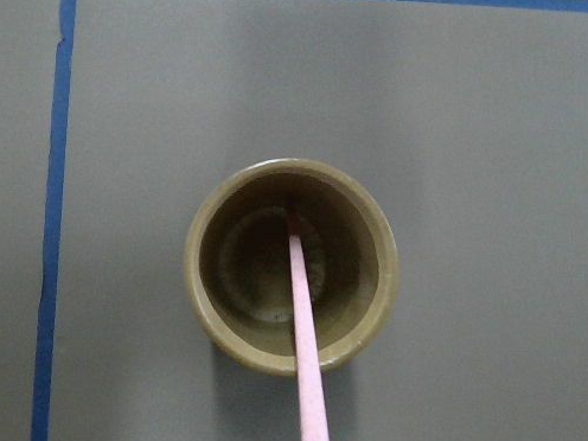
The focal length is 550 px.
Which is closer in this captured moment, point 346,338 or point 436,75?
point 346,338

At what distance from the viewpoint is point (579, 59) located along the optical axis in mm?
371

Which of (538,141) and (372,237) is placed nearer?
(372,237)

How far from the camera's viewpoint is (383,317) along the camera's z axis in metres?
0.213

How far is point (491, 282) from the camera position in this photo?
0.355m

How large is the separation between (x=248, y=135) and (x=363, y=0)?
116 mm

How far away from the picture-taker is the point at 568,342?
1.174ft

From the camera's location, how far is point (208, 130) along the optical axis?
13.47 inches

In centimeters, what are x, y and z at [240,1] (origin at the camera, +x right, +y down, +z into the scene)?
(-3.5, -14.0, 34.9)

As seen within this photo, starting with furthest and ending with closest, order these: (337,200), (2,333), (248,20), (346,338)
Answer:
(248,20)
(2,333)
(337,200)
(346,338)

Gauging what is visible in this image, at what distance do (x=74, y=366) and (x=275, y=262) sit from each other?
13.7 centimetres

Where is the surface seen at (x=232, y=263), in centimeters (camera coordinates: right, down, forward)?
(-3.7, 2.6, 32.9)

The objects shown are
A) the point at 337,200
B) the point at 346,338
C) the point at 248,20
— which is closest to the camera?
the point at 346,338

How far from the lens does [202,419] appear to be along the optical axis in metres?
0.330

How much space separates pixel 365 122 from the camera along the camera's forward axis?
354 millimetres

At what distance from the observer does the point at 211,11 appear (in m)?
0.347

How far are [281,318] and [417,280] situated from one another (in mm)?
90

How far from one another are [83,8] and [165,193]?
0.128m

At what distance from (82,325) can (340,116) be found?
8.12 inches

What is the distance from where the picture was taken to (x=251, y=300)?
1.077 feet

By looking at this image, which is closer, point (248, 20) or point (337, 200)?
point (337, 200)

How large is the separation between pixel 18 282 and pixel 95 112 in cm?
11.4

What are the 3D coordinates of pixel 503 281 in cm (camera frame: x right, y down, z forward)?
(13.3, 3.9, 35.6)
